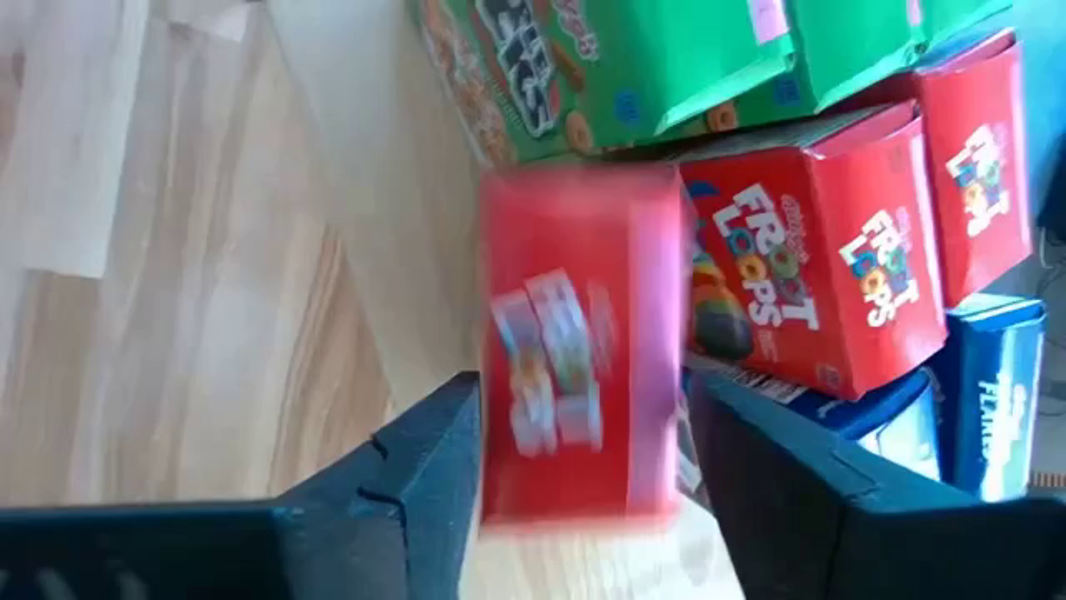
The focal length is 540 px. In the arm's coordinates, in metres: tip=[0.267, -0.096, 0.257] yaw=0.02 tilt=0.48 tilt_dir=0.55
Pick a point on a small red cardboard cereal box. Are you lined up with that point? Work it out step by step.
Small red cardboard cereal box: at (580, 342)
Spot straight below the gripper: (594, 391)
Gap right in the image: about -0.007 m
Gap up in the image: about 0.011 m
Image right, in the arm's axes = (cos(yaw), sin(yaw)) = (cos(0.02), sin(0.02)) = (1.000, 0.020)
Image up, in the arm's axes = (-sin(yaw), cos(yaw)) = (-0.020, 1.000)
Move = gap right * image right + gap up * image up = -0.007 * (1.000, 0.020) + 0.011 * (-0.020, 1.000) = (-0.007, 0.011) m
New position = tip + move = (0.267, -0.096) + (-0.007, 0.011) = (0.260, -0.085) m
Distance to move = sqrt((-0.007)^2 + 0.011^2) = 0.013 m
Lined up (within 0.02 m)? 0.013 < 0.02, so yes
